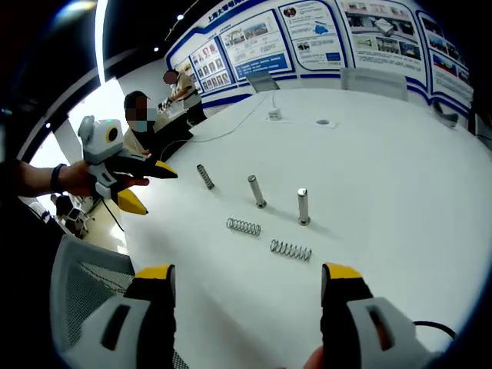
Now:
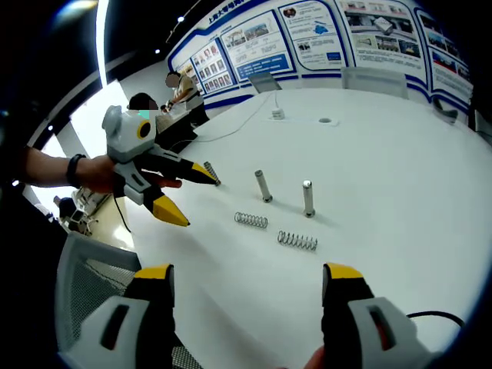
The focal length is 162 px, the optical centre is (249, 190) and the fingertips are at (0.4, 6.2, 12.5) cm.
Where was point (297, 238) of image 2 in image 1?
[290, 248]
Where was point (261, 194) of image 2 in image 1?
[255, 199]
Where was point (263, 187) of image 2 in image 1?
[256, 192]
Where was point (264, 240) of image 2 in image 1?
[256, 248]
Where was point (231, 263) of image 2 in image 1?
[225, 269]
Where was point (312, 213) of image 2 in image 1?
[307, 221]
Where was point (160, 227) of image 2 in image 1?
[153, 230]
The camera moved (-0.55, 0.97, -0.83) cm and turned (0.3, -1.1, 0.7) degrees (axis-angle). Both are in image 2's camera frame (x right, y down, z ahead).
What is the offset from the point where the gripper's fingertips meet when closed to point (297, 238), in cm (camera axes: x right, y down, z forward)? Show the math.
Same point in image 1: (290, 248)
Lens distortion: small
Without the rotation = (290, 248) rotated by (-0.3, 1.1, -0.7) degrees = (294, 249)
Parallax in y = 249 − 238 = 11 px
Pixels from centre = 249 − 190 = 59 px
Depth = (focal length × move down − pixels from centre × move ahead) ÷ parallax = (162 × 0.97 − 59 × (-0.83)) ÷ 11 = (157.14 − (-48.97)) ÷ 11 = 206.11 ÷ 11 = 18.7 cm
Right of the camera ≈ 5.9 cm
Down from the camera ≈ 5.9 cm
From the fingertips = (right, down, depth) − fingertips = (5.9, 5.9, 18.7) − (0.4, 6.2, 12.5) = (5.5, -0.3, 6.2) cm
Between the fingers? no
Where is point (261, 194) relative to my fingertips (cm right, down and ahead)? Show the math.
Same point in image 1: (255, 199)
Lens distortion: small
Without the rotation = (255, 199) rotated by (-0.3, 1.1, -0.7) degrees = (258, 200)
Parallax in y = 200 − 194 = 6 px, too small to triangulate
Depth ≈ 28.2 cm
Right of the camera = (x − centre x) × depth ÷ focal length = (261 − 249) × 28.2 ÷ 162 = 2.1 cm
Down from the camera = (y − centre y) × depth ÷ focal length = (194 − 190) × 28.2 ÷ 162 = 0.7 cm
From the fingertips = (right, down, depth) − fingertips = (2.1, 0.7, 28.2) − (0.4, 6.2, 12.5) = (1.7, -5.5, 15.7) cm
Between the fingers? no
